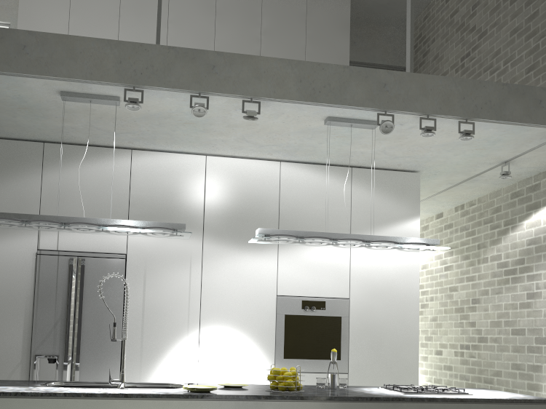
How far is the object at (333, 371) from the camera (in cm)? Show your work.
Edges: (335, 348), (332, 389)
Physical size ~ 29.3 cm
Apparent size = sqrt((335 - 332)**2 + (389 - 348)**2) = 41 px
Focal length ~ 650 px
Distance from the camera = focal length * physical size / apparent size = 650 * 29.3 / 41 = 464.5 cm
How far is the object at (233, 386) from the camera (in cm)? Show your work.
Edges: (218, 385), (248, 385)
Physical size ~ 20.9 cm
Apparent size = 248 - 218 = 30 px
Distance from the camera = focal length * physical size / apparent size = 650 * 20.9 / 30 = 452.8 cm
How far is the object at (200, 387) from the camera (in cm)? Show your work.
Edges: (183, 387), (217, 387)
Physical size ~ 21.3 cm
Apparent size = 217 - 183 = 34 px
Distance from the camera = focal length * physical size / apparent size = 650 * 21.3 / 34 = 407.2 cm
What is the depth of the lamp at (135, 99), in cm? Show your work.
Edges: (133, 88), (133, 111)
Physical size ~ 15.4 cm
Apparent size = 111 - 88 = 23 px
Distance from the camera = focal length * physical size / apparent size = 650 * 15.4 / 23 = 435.2 cm
